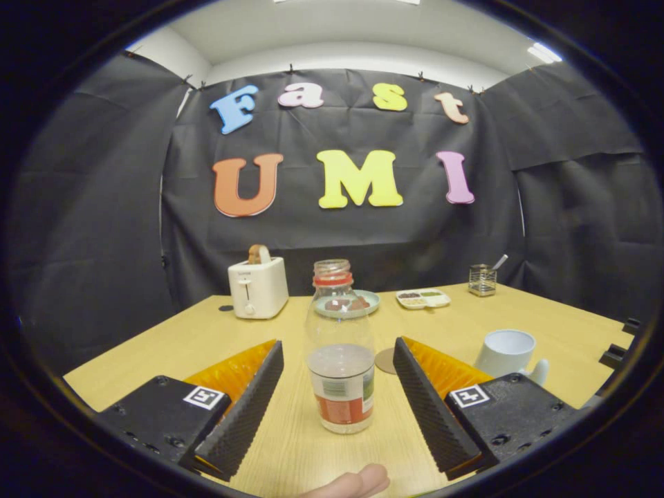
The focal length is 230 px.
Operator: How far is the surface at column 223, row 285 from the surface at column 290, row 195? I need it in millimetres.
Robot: Roughly 502 millimetres.
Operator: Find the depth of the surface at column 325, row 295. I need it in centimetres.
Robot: 16.4 centimetres from the camera.
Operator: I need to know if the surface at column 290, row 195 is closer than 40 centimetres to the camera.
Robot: no
